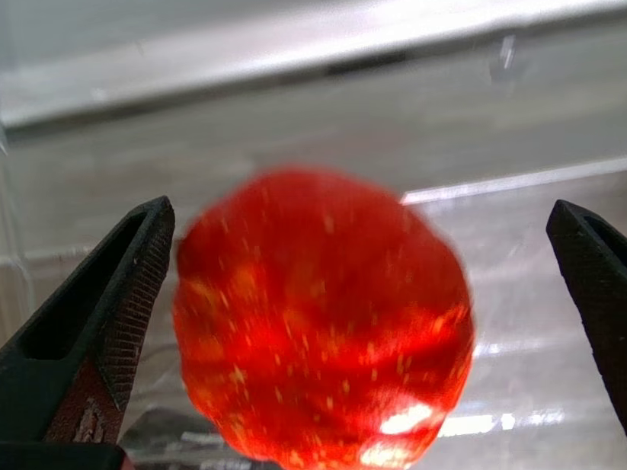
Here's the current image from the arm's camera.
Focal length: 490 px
<question>How far away from the viewer does the point at (292, 135) sit?</question>
<answer>0.236 m</answer>
<question>Checking: how far is the point at (24, 244) from my camera right now?</question>
<answer>0.256 m</answer>
<question>How far away from the viewer does the point at (558, 193) sit?</question>
<answer>0.225 m</answer>
<question>If I'm looking through this camera, how far away is the point at (7, 140)?</question>
<answer>0.253 m</answer>
<question>The point at (423, 163) is how far from the camera?</question>
<answer>0.229 m</answer>
<question>Give the depth of the point at (317, 121) relative to the camera.</question>
<answer>0.234 m</answer>
